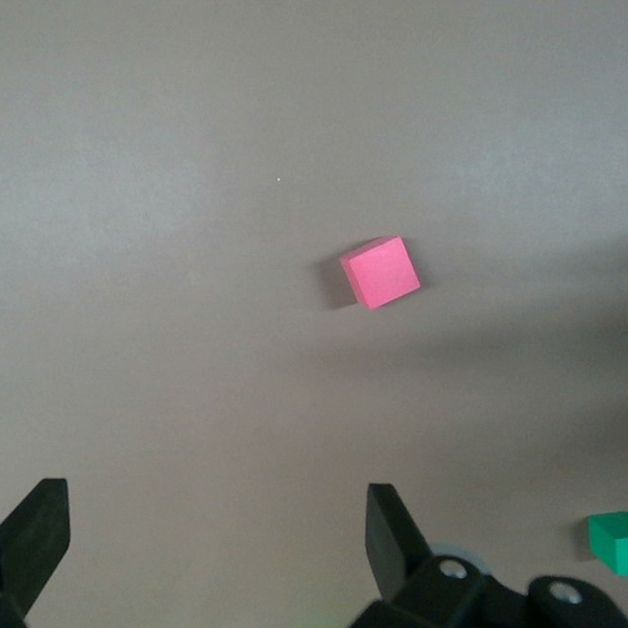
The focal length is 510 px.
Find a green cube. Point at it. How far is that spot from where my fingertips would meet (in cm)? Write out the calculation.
Where the fingertips would meet: pixel (218, 511), depth ~ 16.4 cm
Green cube: pixel (622, 542), depth ~ 59.0 cm
Ahead = object depth - fingertip depth = 59.0 - 16.4 = 42.6 cm
Right of the fingertips ~ 44.7 cm
Down from the fingertips ~ 19.9 cm
Total distance = sqrt(ahead**2 + right**2 + down**2) = sqrt(42.6**2 + 44.7**2 + 19.9**2) = 64.9 cm
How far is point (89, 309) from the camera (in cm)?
60.7
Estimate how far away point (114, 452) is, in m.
0.637
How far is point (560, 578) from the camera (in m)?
0.103
